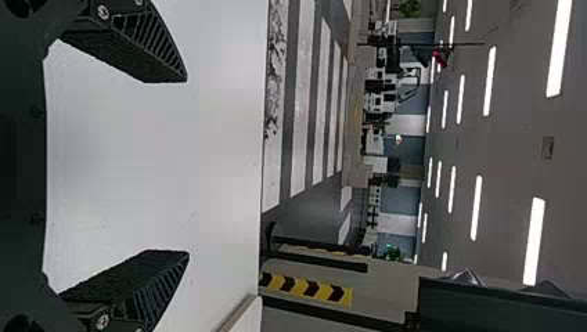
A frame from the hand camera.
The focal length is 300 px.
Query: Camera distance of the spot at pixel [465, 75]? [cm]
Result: 731
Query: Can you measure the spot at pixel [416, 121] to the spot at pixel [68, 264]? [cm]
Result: 1277
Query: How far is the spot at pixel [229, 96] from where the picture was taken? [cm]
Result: 45
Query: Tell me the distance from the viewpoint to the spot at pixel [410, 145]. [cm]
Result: 1215
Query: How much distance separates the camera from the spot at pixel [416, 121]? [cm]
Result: 1191
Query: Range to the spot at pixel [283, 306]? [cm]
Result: 149
